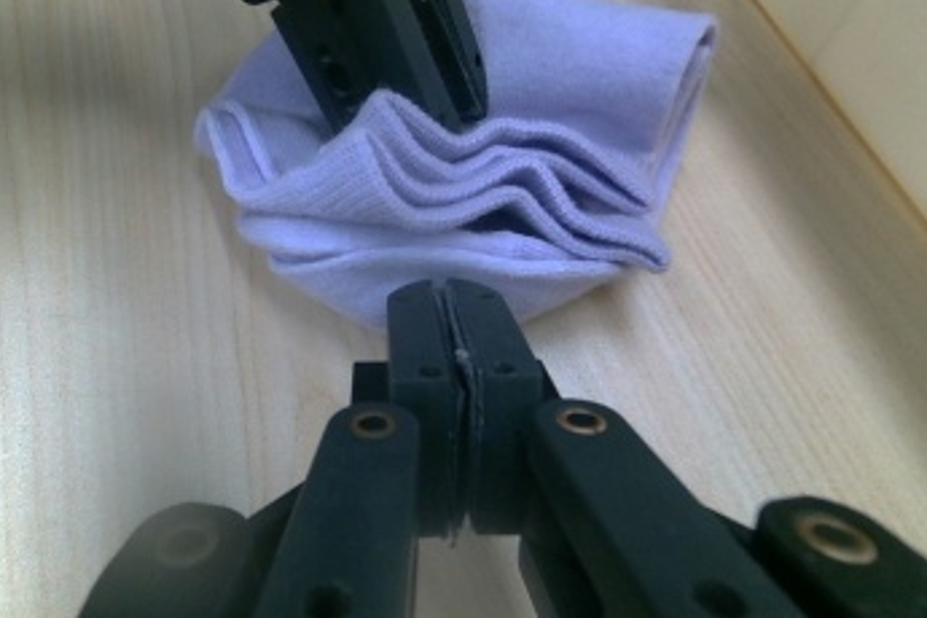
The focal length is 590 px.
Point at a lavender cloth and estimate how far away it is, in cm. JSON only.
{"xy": [514, 205], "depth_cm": 9.5}
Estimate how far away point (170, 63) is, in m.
0.162
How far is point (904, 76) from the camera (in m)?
0.116
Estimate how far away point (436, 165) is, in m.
0.093
